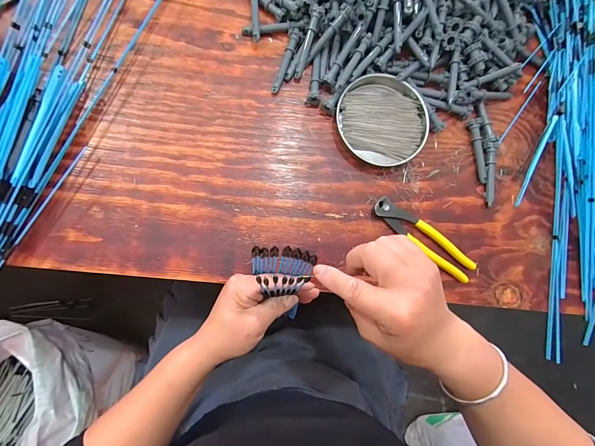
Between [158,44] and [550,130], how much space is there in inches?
22.99

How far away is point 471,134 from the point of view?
0.472m

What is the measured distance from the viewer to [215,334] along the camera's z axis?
29.1cm

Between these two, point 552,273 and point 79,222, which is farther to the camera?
point 552,273

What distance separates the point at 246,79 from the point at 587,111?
50.4 cm

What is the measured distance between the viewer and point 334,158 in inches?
17.47

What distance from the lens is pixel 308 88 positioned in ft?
1.484

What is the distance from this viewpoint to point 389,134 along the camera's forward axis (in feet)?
1.478

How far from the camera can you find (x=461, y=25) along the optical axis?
455 mm

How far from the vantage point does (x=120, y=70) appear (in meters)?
0.413

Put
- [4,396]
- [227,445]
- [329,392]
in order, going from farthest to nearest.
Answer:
[4,396]
[329,392]
[227,445]

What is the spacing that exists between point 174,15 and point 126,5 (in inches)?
2.52

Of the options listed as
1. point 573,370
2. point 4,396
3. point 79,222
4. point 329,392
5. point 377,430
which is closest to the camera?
point 377,430

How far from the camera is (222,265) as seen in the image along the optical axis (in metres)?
0.403

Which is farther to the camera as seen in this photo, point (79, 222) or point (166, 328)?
point (166, 328)

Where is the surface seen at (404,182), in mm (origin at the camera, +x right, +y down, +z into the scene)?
(157, -59, 455)

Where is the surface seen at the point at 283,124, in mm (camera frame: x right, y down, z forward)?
(-20, -139, 440)

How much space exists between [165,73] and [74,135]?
0.141 meters

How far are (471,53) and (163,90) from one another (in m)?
0.445

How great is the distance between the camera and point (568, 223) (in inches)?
18.31

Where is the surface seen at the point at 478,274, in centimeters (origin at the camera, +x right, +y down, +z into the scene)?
(26.1, 7.4, 44.9)

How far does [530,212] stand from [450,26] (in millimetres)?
301

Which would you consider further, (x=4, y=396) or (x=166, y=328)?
(x=4, y=396)
